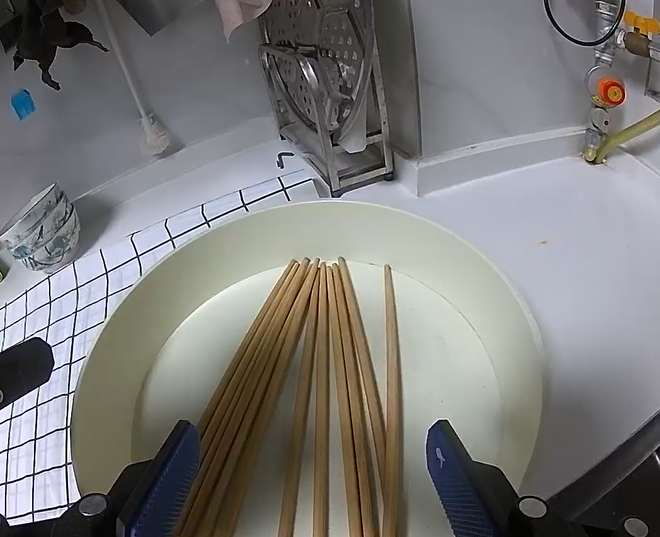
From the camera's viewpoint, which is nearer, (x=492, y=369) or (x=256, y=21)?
(x=492, y=369)

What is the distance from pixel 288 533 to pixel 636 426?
0.263 m

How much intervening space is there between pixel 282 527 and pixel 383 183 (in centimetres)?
38.6

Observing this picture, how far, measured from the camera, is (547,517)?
61mm

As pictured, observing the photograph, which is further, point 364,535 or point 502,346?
point 502,346

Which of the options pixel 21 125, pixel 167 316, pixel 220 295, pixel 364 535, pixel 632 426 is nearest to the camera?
pixel 364 535

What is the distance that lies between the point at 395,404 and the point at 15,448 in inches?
14.78

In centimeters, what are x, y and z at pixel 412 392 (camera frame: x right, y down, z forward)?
(5.5, 7.9, 23.8)

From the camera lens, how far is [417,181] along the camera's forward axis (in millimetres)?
419

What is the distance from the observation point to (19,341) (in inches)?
14.80

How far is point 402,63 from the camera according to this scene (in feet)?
1.160

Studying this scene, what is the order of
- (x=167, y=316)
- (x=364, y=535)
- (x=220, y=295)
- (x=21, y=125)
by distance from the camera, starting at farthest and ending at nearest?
(x=21, y=125) → (x=220, y=295) → (x=167, y=316) → (x=364, y=535)

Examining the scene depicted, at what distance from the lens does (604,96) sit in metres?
0.353

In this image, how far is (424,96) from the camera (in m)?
0.369

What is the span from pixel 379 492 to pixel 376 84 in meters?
0.367

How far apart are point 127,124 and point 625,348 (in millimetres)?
670

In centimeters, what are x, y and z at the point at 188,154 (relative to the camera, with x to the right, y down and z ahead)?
(-21.8, -18.8, 56.8)

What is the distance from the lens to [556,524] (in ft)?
0.191

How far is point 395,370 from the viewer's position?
248 millimetres

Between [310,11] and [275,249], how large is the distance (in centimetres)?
26.1

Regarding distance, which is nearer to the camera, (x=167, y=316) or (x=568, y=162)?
(x=167, y=316)

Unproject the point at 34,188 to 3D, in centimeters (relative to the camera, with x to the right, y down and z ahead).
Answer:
(-47.1, -15.4, 48.7)

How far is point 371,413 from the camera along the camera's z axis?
0.750 feet
